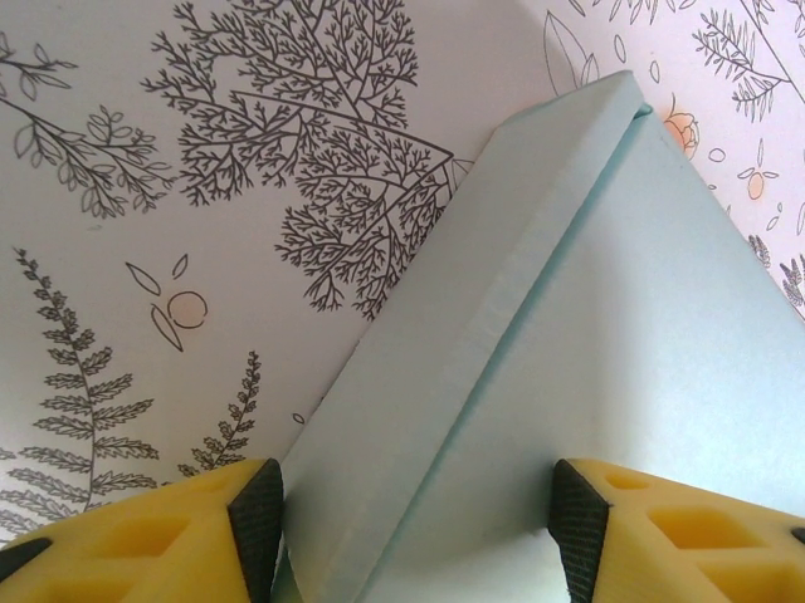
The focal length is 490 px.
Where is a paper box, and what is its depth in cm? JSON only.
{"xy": [585, 310], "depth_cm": 8.8}
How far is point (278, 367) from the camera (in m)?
0.105
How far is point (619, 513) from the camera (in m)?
0.067
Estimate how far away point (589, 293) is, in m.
0.088
